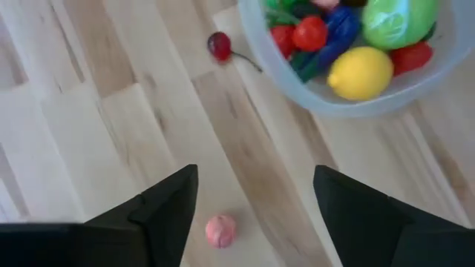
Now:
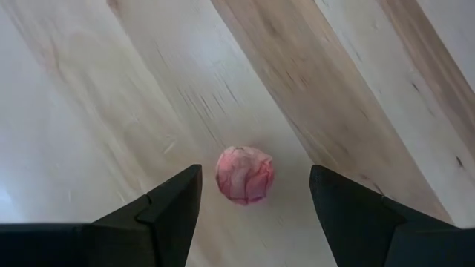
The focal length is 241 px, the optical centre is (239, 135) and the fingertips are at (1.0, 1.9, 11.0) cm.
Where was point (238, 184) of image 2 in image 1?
[216, 238]
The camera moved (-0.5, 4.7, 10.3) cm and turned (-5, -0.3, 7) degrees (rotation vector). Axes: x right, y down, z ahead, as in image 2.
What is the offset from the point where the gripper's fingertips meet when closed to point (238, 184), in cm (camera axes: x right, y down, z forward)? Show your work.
In image 1: (216, 238)
Lens distortion: small
With the camera's turn undone = (216, 238) rotated by (5, 0.3, -7) degrees = (229, 216)
Parallax in y = 216 - 184 = 32 px
Pixels from centre = 216 - 135 = 81 px
Depth = (focal length * move down - pixels from centre * move ahead) / parallax = (241 * 4.7 - 81 * 10.3) / 32 = (1132.7 - 834.3) / 32 = 298.4 / 32 = 9.3 cm
Right of the camera = (x - centre x) * depth / focal length = (238 - 239) * 9.3 / 241 = 0.0 cm
Down from the camera = (y - centre y) * depth / focal length = (184 - 135) * 9.3 / 241 = 1.9 cm
Offset = (right, down, depth) - fingertips = (0.0, 1.9, 9.3) - (1.0, 1.9, 11.0) = (-1.0, 0.0, -1.7) cm
Would the fingertips close on that exact spot? yes
